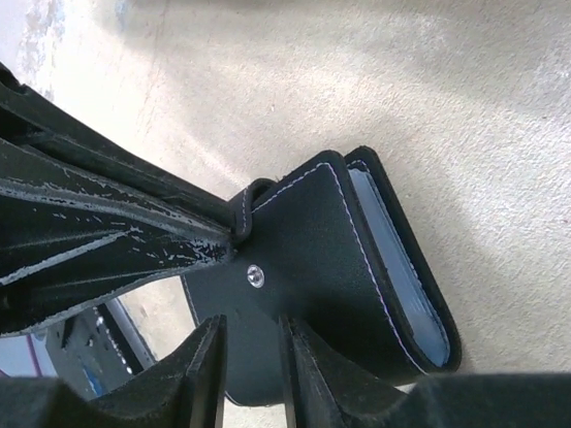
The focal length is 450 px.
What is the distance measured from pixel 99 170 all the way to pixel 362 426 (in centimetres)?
10.9

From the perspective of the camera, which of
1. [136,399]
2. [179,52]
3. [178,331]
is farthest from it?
[178,331]

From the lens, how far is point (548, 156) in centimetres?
11.6

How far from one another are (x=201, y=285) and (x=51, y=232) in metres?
0.070

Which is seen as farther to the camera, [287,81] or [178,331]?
[178,331]

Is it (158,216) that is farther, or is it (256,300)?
(256,300)

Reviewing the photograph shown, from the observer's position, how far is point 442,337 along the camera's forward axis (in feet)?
0.430

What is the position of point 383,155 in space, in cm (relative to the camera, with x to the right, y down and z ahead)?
(3.2, -1.9, 15.0)

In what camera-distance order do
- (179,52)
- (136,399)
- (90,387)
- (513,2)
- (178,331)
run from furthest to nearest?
1. (90,387)
2. (178,331)
3. (179,52)
4. (513,2)
5. (136,399)

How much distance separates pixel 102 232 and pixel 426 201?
98 mm

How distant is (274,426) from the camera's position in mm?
205

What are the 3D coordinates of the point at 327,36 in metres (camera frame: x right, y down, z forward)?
(0.015, -0.063, 0.161)

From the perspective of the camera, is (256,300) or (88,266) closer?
(88,266)

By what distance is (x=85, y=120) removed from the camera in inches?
12.70

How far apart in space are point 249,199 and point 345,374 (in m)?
0.084

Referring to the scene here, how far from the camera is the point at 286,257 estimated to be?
147 mm

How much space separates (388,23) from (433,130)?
38 mm

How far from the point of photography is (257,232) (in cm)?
15.6

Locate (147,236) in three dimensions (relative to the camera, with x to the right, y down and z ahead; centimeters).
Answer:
(-4.2, 0.7, 13.5)

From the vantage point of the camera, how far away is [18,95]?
0.119 metres

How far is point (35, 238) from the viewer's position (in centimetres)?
12.5

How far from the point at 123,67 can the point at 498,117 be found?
0.227 meters

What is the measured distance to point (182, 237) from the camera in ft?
0.452
